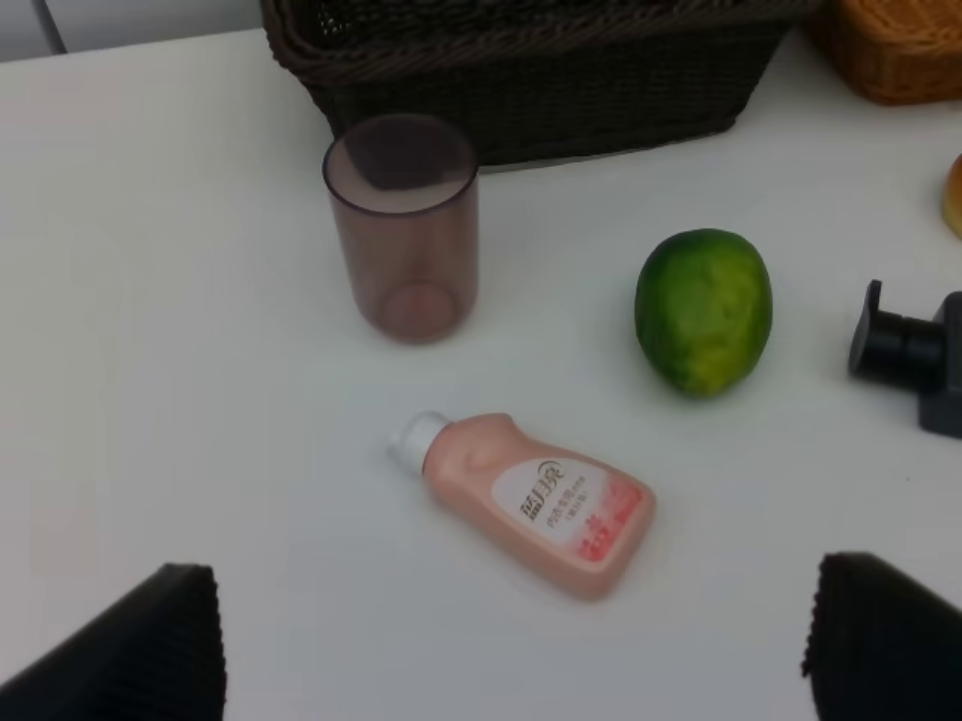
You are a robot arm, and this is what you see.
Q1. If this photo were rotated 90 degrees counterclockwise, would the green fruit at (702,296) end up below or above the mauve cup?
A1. above

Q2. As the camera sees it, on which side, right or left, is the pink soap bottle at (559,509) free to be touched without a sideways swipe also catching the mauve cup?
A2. right

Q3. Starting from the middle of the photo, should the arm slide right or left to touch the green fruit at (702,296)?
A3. right

